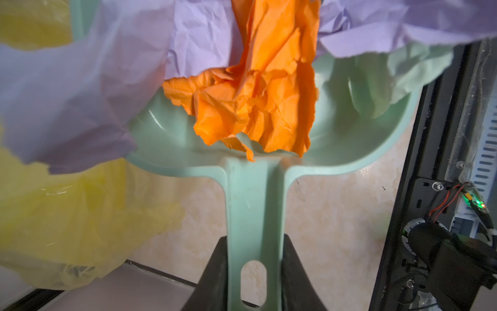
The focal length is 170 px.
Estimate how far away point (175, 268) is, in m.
0.454
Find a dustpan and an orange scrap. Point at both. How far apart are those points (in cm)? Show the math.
Dustpan: at (251, 216), depth ≈ 8.0 cm
Orange scrap: at (256, 97), depth ≈ 7.9 cm
Offset in the image plane ≈ 5.0 cm
Depth offset = 8.0 - 7.9 = 0.1 cm
Straight-line distance = sqrt(offset in the image plane^2 + depth offset^2) = sqrt(5.0^2 + 0.1^2) = 5.0 cm
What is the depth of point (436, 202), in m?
0.310
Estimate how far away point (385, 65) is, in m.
0.067
